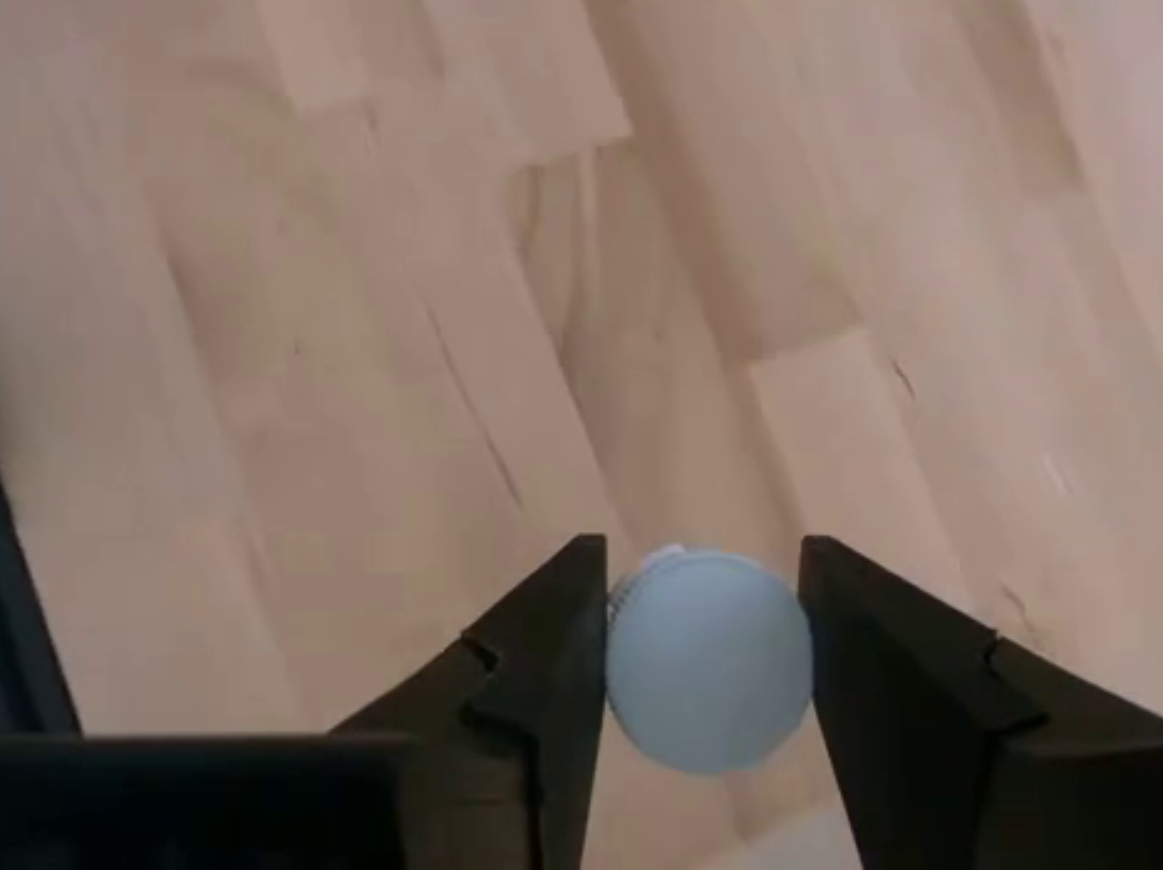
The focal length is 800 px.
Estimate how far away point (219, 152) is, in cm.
23.0
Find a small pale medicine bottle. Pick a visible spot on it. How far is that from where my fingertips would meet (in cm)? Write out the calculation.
Where the fingertips would meet: at (714, 564), depth ≈ 10.9 cm
Small pale medicine bottle: at (705, 660), depth ≈ 9.7 cm
Ahead = object depth - fingertip depth = 9.7 - 10.9 = -1.2 cm
Right of the fingertips ≈ -0.2 cm
Down from the fingertips ≈ 1.0 cm
Straight-line distance = √(ahead² + right² + down²) = √((-1.2)² + (-0.2)² + 1.0²) = 1.6 cm
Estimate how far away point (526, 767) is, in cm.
5.8
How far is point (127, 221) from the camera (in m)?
0.222
